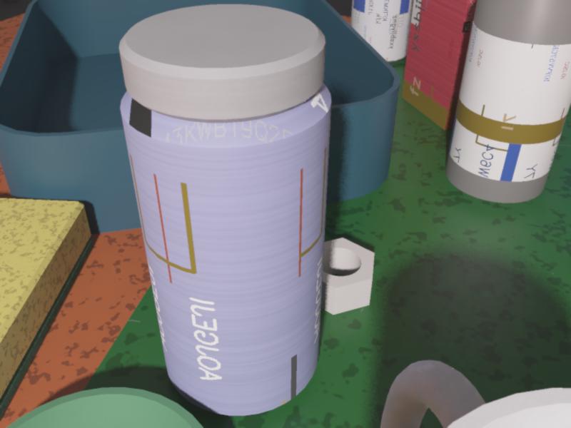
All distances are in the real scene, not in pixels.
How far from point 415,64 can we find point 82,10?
29.0cm

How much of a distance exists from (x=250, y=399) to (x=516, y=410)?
135 mm

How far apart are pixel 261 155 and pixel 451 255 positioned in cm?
18.0

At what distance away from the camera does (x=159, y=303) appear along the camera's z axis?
20.4 cm

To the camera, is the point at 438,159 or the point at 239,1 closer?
the point at 438,159

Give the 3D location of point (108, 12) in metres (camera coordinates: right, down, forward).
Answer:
(-0.156, -0.177, 0.513)

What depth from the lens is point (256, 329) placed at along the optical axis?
0.194m

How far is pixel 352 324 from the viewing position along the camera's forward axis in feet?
0.872

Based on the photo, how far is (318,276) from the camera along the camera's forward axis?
0.206m

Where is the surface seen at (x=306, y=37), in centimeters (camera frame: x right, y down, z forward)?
(0.6, -4.9, 16.3)

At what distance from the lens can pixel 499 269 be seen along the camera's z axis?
297 mm

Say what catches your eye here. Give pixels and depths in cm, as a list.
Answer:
- nut (348,287): 26.3 cm

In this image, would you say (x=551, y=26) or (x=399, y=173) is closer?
(x=551, y=26)

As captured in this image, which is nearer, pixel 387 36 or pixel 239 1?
pixel 387 36

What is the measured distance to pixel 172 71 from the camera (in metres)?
0.146

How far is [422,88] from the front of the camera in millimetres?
433

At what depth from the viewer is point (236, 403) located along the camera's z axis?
0.215m

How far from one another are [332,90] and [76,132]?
23.6 centimetres
